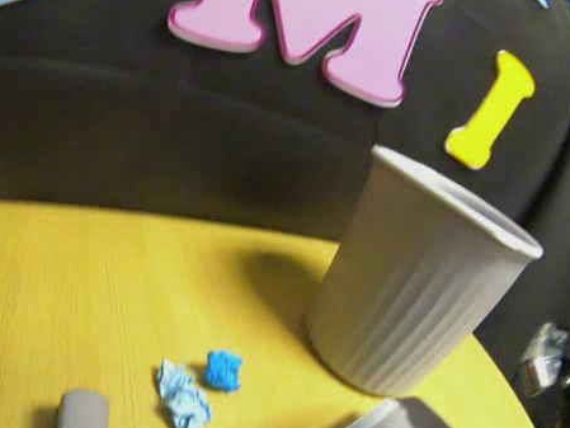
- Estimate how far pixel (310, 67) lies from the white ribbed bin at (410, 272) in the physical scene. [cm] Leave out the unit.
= 28
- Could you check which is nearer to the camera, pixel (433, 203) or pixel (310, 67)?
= pixel (433, 203)
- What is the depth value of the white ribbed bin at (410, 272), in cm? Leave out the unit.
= 38
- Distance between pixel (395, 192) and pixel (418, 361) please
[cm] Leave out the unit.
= 19
